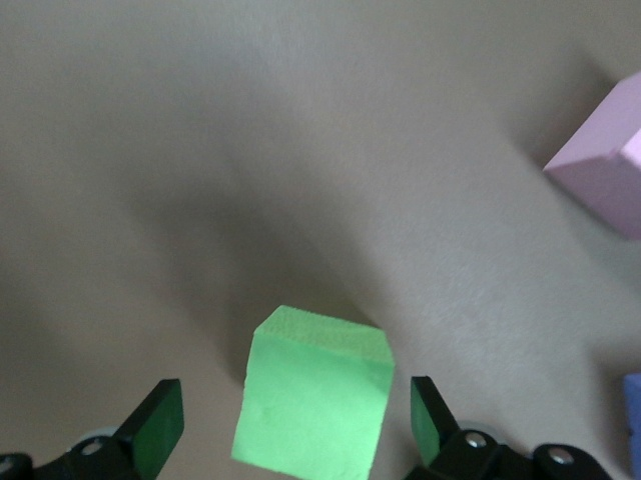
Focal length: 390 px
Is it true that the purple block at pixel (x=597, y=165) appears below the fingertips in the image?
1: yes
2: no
2
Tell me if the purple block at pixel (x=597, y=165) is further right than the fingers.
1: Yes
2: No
1
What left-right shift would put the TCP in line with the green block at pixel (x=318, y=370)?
0.009 metres to the right
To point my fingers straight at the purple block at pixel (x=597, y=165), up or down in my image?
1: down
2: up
2
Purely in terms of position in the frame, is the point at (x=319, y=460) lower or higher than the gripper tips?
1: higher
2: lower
2
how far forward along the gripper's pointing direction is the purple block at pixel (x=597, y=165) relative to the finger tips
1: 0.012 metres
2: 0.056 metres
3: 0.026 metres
1
